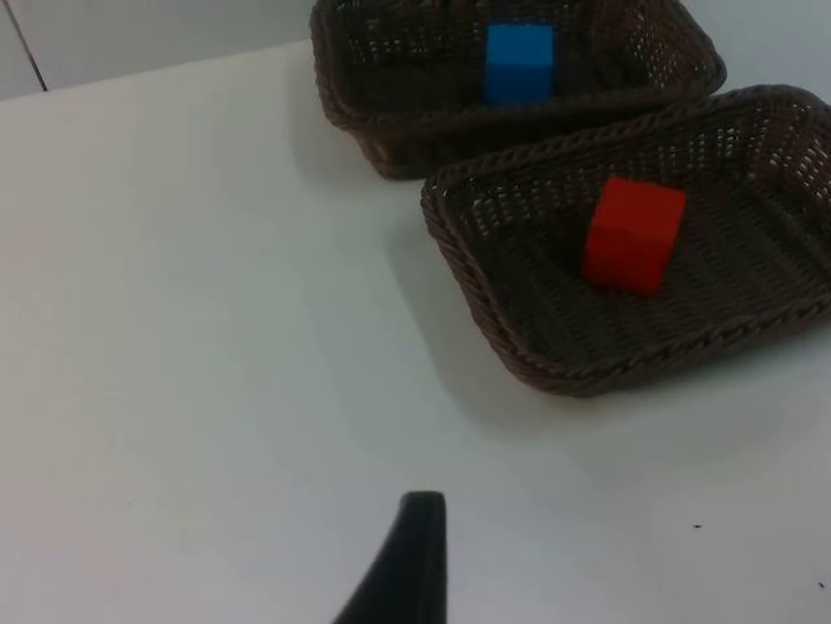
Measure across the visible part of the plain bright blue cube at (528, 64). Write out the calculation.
True span ≈ 4.9 cm
Opposite edges: (486, 63), (554, 66)
Span in the image = √((554 − 486)² + (66 − 63)²) = 68 px
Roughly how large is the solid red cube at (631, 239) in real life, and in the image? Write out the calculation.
True span ≈ 6.7 cm
Opposite edges: (618, 288), (646, 184)
Span in the image = √((646 − 618)² + (288 − 184)²) = 108 px
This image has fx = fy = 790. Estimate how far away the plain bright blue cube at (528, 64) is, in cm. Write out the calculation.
Depth = focal length × true span / span in the image = 790 × 4.9 / 68 = 56.9 cm
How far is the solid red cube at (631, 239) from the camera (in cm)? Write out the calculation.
Depth = focal length × true span / span in the image = 790 × 6.7 / 108 = 49.0 cm
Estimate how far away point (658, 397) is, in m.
0.48
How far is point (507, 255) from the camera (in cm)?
53.8
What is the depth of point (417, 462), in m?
0.45
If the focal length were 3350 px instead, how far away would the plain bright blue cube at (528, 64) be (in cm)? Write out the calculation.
Depth = focal length × true span / span in the image = 3350 × 4.9 / 68 = 241.4 cm
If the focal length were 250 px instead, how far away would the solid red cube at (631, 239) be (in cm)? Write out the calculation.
Depth = focal length × true span / span in the image = 250 × 6.7 / 108 = 15.5 cm
